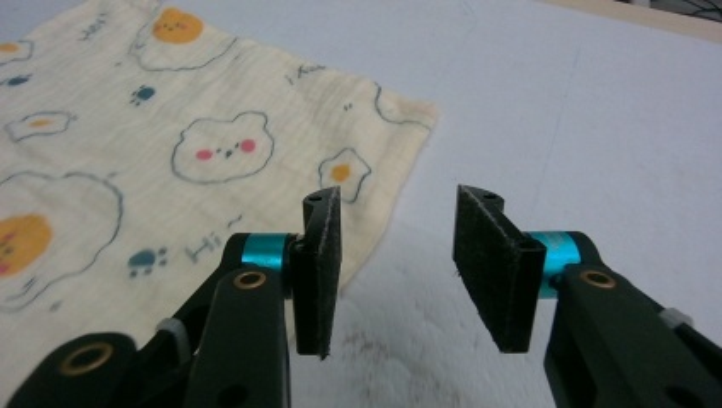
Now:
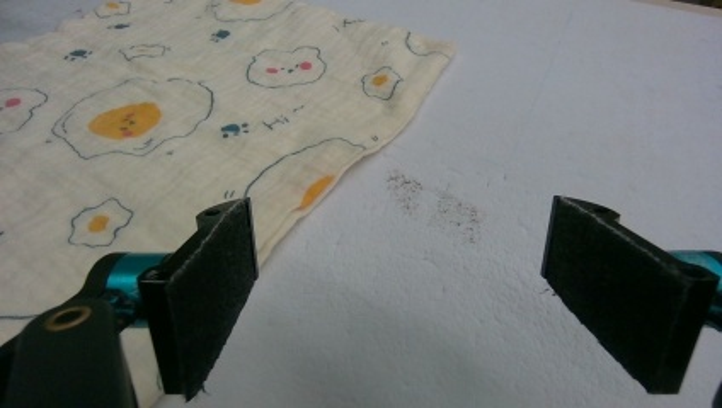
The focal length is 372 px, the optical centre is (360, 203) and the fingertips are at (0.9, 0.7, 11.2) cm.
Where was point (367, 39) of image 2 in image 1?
[327, 99]
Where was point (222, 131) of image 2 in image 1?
[129, 266]
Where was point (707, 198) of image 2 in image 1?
out of view
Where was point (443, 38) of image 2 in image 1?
[422, 97]
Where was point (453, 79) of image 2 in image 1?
[435, 158]
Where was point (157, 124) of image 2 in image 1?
[44, 253]
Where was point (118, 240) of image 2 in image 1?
out of view
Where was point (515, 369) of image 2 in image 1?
out of view
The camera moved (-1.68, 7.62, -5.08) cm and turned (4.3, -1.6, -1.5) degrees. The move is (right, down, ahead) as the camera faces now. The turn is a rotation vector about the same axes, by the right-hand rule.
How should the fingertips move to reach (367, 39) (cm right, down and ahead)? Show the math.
Match in image 1: (327, 99)
Lens distortion: small
Without the rotation = (327, 99) rotated by (-4.3, 1.6, 1.5) degrees = (340, 128)
Parallax in y = 128 - 39 = 89 px
Pixels from centre = 128 - 203 = -75 px
Depth = (focal length · move down - pixels from centre · move ahead) / parallax = (372 · 7.62 - (-75) · (-5.08)) / 89 = (2834.64 - 381) / 89 = 2453.64 / 89 = 27.6 cm
Right of the camera = (x - centre x) · depth / focal length = (367 - 360) · 27.6 / 372 = 0.5 cm
Down from the camera = (y - centre y) · depth / focal length = (39 - 203) · 27.6 / 372 = -12.2 cm
Offset = (right, down, depth) - fingertips = (0.5, -12.2, 27.6) - (0.9, 0.7, 11.2) = (-0.4, -12.9, 16.4) cm
Between the fingers? no
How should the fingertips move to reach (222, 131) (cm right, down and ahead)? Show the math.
Match in image 1: (129, 266)
Lens distortion: small
Without the rotation = (129, 266) rotated by (-4.3, 1.6, 1.5) degrees = (138, 288)
Parallax in y = 288 - 131 = 157 px
Pixels from centre = 288 - 203 = 85 px
Depth = (focal length · move down - pixels from centre · move ahead) / parallax = (372 · 7.62 - 85 · (-5.08)) / 157 = (2834.64 - (-431.8)) / 157 = 3266.44 / 157 = 20.8 cm
Right of the camera = (x - centre x) · depth / focal length = (222 - 360) · 20.8 / 372 = -7.7 cm
Down from the camera = (y - centre y) · depth / focal length = (131 - 203) · 20.8 / 372 = -4.0 cm
Offset = (right, down, depth) - fingertips = (-7.7, -4.0, 20.8) - (0.9, 0.7, 11.2) = (-8.6, -4.7, 9.6) cm
Between the fingers? no
